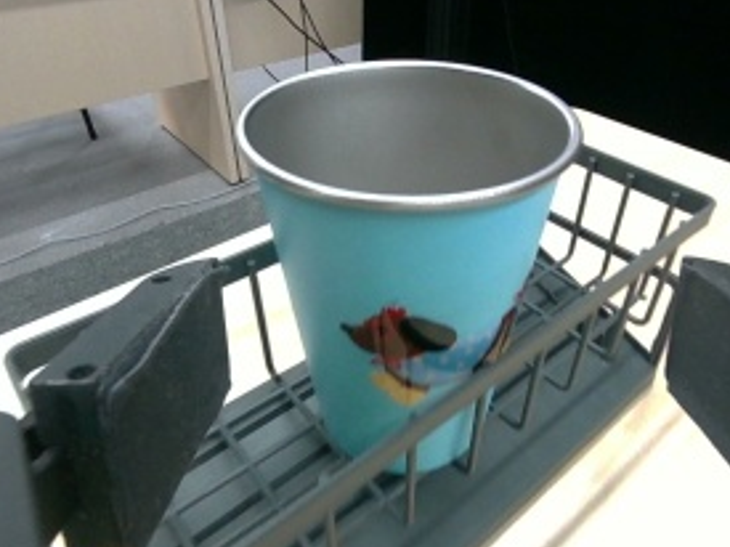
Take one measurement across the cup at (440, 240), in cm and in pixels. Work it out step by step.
True size ~ 9.6 cm
Opposite edges: (387, 63), (477, 363)
Apparent size = sqrt((477 - 387)**2 + (363 - 63)**2) = 313 px
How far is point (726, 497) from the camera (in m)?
0.24
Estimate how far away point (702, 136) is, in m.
0.94
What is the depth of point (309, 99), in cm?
17.5
